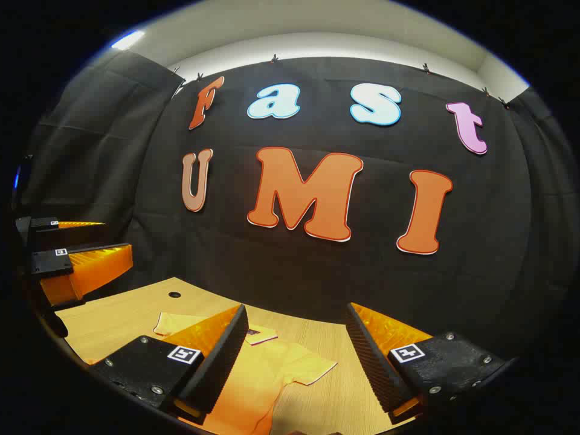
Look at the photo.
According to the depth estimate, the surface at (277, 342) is 44.1 cm from the camera.
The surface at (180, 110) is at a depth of 72.2 cm.
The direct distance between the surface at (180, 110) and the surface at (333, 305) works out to 118.9 cm.
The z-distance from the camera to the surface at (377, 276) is 54.8 cm.
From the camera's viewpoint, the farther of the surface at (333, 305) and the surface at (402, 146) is the surface at (333, 305).
